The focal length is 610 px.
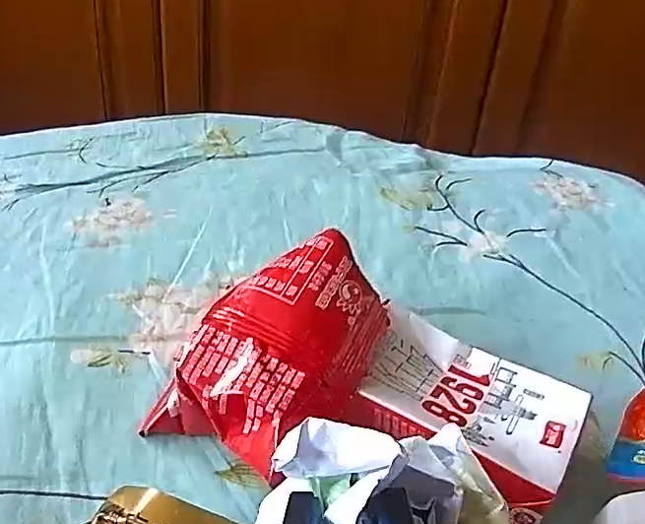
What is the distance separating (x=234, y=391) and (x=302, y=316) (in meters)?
0.031

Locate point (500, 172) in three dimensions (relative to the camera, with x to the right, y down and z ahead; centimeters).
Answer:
(11.2, -5.9, 37.4)

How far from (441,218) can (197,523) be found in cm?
22.9

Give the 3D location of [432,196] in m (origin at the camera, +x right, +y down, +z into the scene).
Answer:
(0.061, -0.037, 0.334)

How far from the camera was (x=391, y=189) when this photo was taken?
1.105 ft

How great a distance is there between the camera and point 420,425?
0.585 ft

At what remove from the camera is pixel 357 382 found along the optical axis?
0.615 feet

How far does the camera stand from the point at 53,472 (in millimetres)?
189

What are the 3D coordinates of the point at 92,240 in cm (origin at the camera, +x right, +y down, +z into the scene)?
(-11.5, -1.3, 29.0)

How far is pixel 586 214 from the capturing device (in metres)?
0.340

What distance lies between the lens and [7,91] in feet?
2.863

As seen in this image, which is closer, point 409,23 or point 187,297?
point 187,297

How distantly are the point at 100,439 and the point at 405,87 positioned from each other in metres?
0.722

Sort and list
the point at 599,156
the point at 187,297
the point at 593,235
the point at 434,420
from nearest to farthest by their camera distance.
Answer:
1. the point at 434,420
2. the point at 187,297
3. the point at 593,235
4. the point at 599,156

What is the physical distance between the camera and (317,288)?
189mm

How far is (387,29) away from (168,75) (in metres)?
0.319

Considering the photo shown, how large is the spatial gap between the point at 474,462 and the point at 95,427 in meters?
0.140

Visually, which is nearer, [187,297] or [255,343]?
[255,343]

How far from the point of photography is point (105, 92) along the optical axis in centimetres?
87.1

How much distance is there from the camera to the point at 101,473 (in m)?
0.190

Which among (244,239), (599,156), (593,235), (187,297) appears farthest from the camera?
(599,156)

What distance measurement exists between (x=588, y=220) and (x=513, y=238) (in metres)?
0.063
